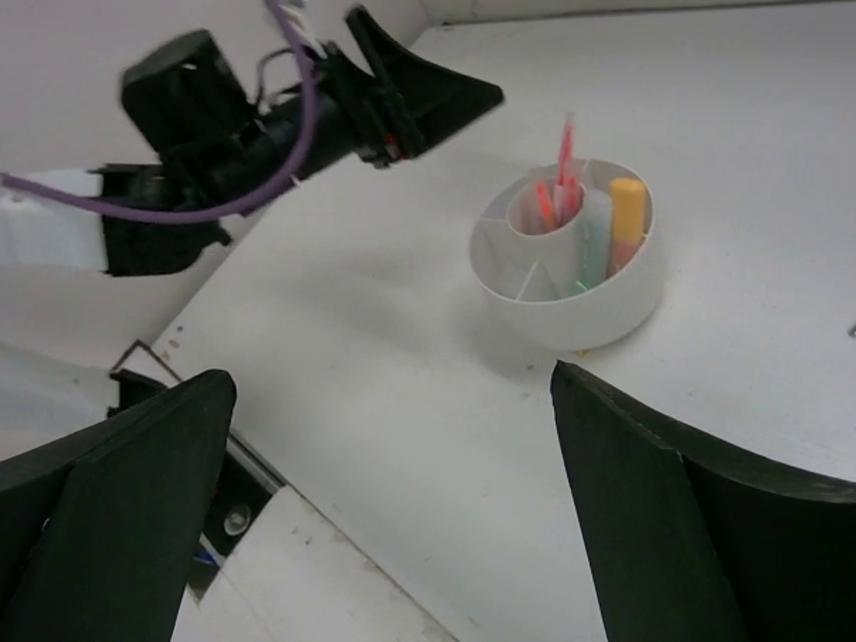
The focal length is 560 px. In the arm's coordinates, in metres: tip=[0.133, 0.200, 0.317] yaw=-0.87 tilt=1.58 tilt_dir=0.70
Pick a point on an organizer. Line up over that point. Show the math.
Organizer: pixel (526, 272)
Going straight down, the gripper lands at: (623, 609)
Gap right in the image ≈ -0.004 m
Gap up in the image ≈ 0.230 m
Image right, in the arm's axes = (cos(yaw), sin(yaw)) = (cos(-0.87), sin(-0.87)) = (0.645, -0.764)
Image up, in the arm's axes = (-sin(yaw), cos(yaw)) = (0.764, 0.645)
Move = gap right × image right + gap up × image up = -0.004 × (0.645, -0.764) + 0.230 × (0.764, 0.645) = (0.173, 0.151) m
New position = tip + move = (0.133, 0.200) + (0.173, 0.151) = (0.306, 0.351) m
Length of the move = √(0.173² + 0.151²) = 0.230 m
Lined up before the move (within 0.02 m)? 0.230 ≥ 0.02, so no
